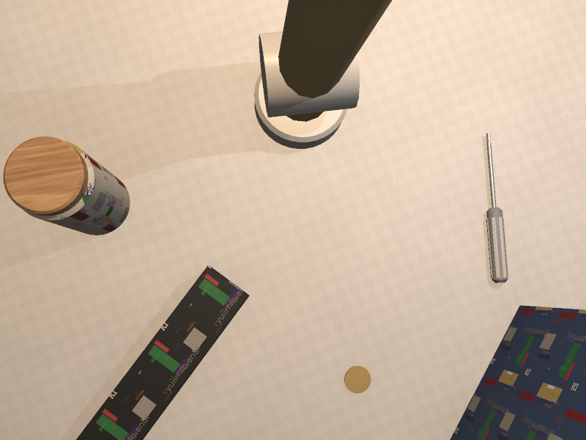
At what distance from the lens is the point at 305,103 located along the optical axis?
48.5cm

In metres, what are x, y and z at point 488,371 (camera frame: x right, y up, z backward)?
(0.188, -0.145, -0.569)

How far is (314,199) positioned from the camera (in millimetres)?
586

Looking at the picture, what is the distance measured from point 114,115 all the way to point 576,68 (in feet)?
1.562

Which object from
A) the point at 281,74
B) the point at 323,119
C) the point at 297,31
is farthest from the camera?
the point at 323,119

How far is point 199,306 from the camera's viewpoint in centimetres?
53.2

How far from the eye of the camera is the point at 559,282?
0.592 metres

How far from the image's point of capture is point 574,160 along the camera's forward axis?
0.607m

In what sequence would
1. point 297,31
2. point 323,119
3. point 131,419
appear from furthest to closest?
point 323,119
point 131,419
point 297,31

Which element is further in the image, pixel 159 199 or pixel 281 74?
pixel 159 199

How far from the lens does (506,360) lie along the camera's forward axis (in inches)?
21.56

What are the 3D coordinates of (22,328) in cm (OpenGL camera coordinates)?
(-25.4, -10.1, -55.6)

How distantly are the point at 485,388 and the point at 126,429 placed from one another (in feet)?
1.080

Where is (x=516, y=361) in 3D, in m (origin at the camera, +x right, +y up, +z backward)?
(0.199, -0.126, -0.528)

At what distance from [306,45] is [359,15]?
0.071m

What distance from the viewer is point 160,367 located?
1.718 feet

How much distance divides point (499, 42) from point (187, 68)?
0.324 metres

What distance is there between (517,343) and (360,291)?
0.495 ft

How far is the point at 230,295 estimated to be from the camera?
21.04 inches

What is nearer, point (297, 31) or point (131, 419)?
point (297, 31)

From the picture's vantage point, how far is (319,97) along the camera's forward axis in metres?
0.483

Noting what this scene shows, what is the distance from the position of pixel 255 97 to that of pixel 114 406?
0.306 m

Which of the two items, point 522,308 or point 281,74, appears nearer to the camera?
point 281,74
